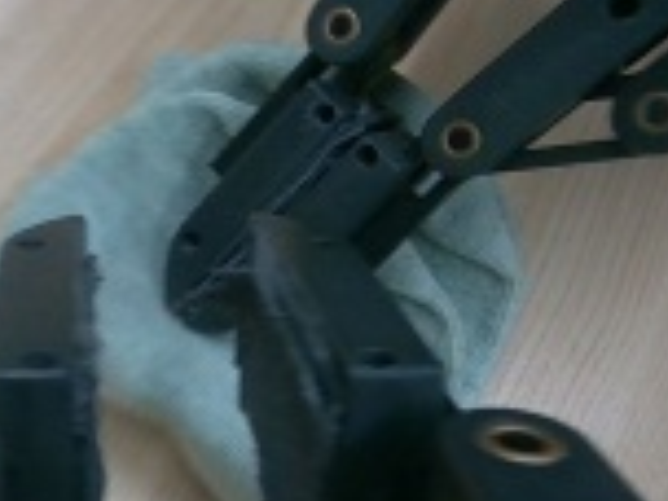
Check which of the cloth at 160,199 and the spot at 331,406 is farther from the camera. cloth at 160,199
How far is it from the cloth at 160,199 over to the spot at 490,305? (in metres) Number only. 0.050
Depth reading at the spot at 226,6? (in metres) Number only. 0.197
